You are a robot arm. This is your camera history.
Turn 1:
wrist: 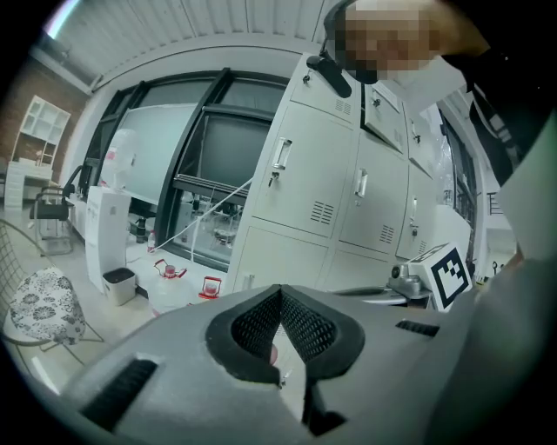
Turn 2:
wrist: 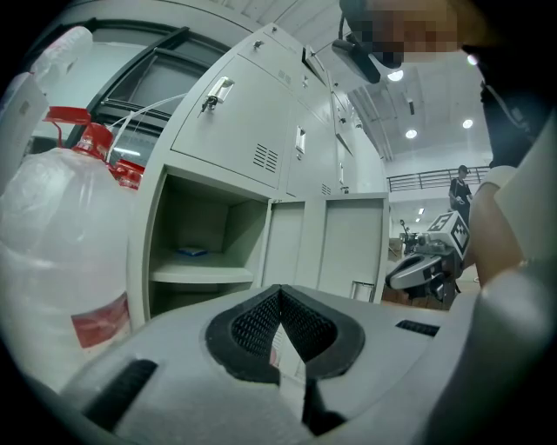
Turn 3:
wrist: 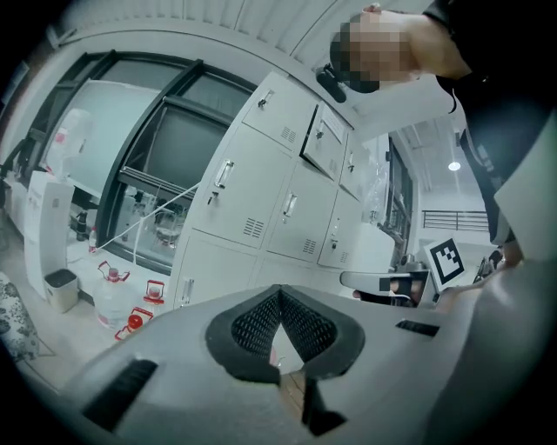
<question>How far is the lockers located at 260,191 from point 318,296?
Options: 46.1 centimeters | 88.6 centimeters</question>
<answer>46.1 centimeters</answer>
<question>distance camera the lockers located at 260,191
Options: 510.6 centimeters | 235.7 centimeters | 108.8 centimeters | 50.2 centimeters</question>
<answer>50.2 centimeters</answer>
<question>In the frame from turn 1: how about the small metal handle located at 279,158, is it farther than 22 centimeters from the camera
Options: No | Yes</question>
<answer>Yes</answer>
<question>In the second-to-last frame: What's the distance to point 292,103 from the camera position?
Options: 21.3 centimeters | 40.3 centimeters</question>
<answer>40.3 centimeters</answer>
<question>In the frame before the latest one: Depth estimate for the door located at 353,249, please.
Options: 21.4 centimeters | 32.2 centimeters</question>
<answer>21.4 centimeters</answer>
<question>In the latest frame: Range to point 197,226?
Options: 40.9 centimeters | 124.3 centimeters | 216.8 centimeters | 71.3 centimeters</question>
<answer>40.9 centimeters</answer>
